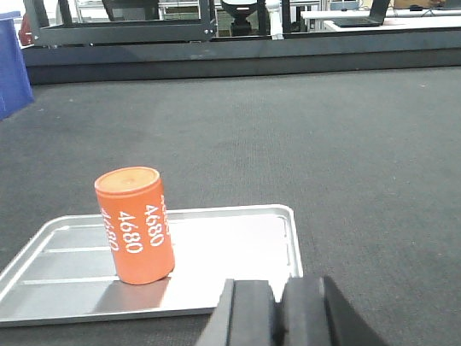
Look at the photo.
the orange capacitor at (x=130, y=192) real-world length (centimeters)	9
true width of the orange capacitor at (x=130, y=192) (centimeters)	4
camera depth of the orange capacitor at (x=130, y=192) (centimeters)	30
